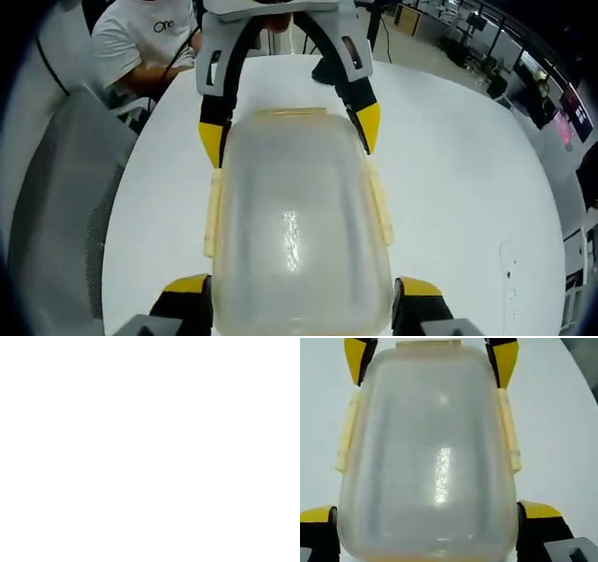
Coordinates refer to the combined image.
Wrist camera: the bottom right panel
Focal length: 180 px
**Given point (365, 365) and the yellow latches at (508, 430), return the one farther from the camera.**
yellow latches at (508, 430)

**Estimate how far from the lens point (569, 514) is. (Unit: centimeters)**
16.6

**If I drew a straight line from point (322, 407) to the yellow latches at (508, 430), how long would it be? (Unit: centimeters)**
23.5

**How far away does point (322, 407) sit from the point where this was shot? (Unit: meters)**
0.199

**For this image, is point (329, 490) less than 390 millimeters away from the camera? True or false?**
true

